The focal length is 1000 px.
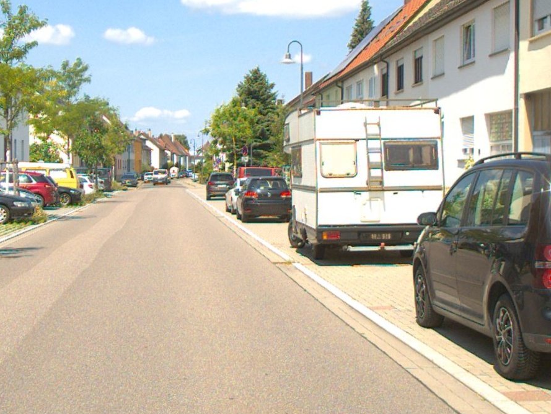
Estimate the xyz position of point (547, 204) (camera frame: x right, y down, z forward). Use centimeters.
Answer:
(191, -2, 729)

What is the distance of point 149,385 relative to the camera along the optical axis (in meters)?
7.44

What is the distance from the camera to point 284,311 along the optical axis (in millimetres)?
11518

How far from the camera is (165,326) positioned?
1012cm

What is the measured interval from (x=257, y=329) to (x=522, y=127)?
62.8ft

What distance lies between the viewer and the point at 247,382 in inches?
296

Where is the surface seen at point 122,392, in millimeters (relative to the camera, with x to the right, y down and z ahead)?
(-1087, 1255, 7070)

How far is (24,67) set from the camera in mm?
31983

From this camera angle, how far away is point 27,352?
8.64 metres

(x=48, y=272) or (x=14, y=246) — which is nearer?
(x=48, y=272)

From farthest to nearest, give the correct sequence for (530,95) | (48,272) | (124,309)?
1. (530,95)
2. (48,272)
3. (124,309)

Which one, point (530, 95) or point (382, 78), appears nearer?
point (530, 95)

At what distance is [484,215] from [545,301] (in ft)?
5.42

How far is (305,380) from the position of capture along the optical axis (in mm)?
7720

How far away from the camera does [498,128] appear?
30438 mm

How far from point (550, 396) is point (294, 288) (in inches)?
278

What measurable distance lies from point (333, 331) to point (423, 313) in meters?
1.15

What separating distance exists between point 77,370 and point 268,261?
34.1 feet

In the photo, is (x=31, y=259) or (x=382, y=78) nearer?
(x=31, y=259)

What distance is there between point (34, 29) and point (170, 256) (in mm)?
16491

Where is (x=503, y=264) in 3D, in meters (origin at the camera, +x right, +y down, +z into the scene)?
(1.78, 0.42, 8.08)

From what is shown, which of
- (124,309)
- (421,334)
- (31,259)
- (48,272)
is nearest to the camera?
(421,334)

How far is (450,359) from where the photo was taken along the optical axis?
8.63 m
